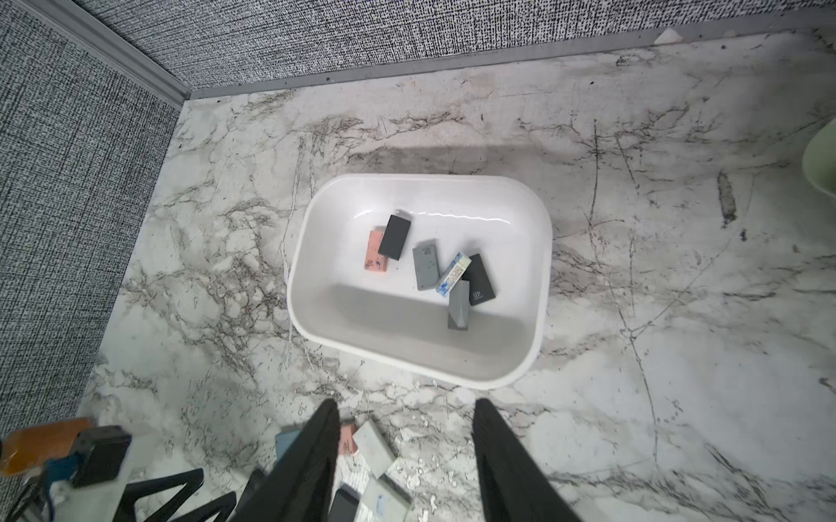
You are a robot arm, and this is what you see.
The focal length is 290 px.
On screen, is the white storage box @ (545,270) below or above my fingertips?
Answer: The white storage box @ (545,270) appears above the fingertips in the image.
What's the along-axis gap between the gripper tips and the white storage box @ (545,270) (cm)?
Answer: Estimated 13.4 centimetres.
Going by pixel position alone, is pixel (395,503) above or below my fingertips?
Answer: In the image, pixel (395,503) is below the fingertips.
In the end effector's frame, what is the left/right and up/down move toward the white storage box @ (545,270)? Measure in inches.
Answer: The in-plane displacement from the gripper axis to the white storage box @ (545,270) amounts to 4.1 inches to the right and 0.9 inches down.
